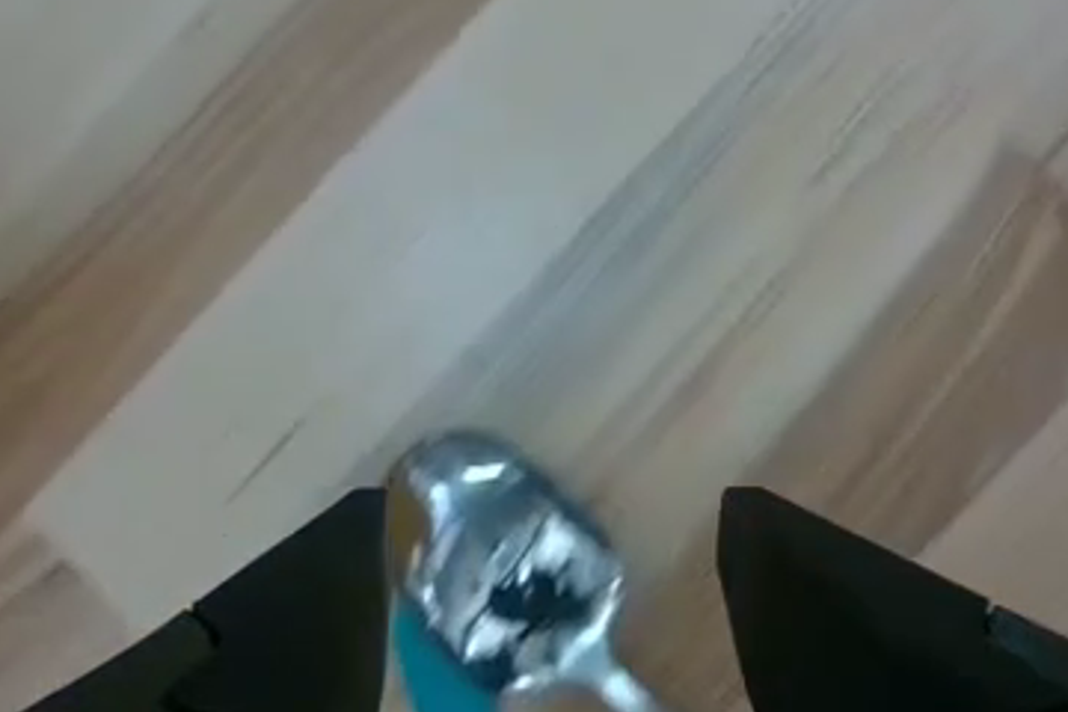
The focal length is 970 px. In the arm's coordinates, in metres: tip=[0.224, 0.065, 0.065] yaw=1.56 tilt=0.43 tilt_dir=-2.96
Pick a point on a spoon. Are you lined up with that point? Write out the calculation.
Spoon: at (502, 562)
Spot straight below the gripper: (558, 493)
Error right in the picture ≈ -0.010 m
Error up in the picture ≈ -0.013 m
Picture right, in the arm's axes = (cos(yaw), sin(yaw)) = (cos(1.56), sin(1.56)) = (0.011, 1.000)
Picture up, in the arm's axes = (-sin(yaw), cos(yaw)) = (-1.000, 0.011)
Move = error right × picture right + error up × picture up = -0.010 × (0.011, 1.000) + (-0.013) × (-1.000, 0.011) = (0.013, -0.010) m
Goal = tip + move = (0.224, 0.065) + (0.013, -0.010) = (0.237, 0.055) m
Length of the move = √(0.013² + (-0.010)²) = 0.016 m
Lined up (within 0.02 m)? 0.016 < 0.02, so yes
